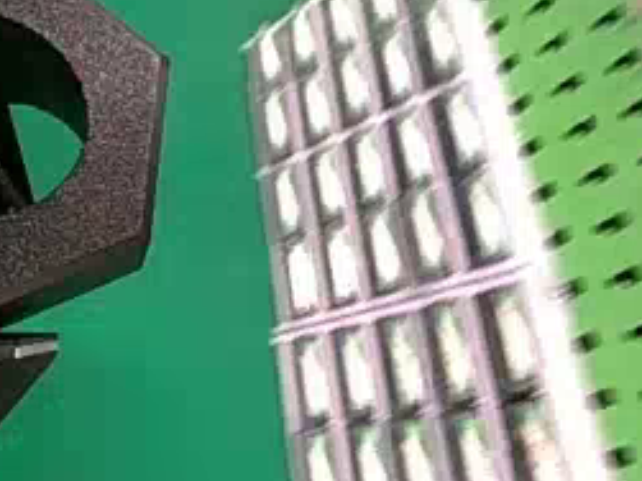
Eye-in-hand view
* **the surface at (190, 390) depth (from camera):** 40cm
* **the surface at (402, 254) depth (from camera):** 45cm
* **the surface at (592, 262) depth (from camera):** 52cm
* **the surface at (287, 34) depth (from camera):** 57cm
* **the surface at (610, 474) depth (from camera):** 47cm
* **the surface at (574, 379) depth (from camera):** 46cm
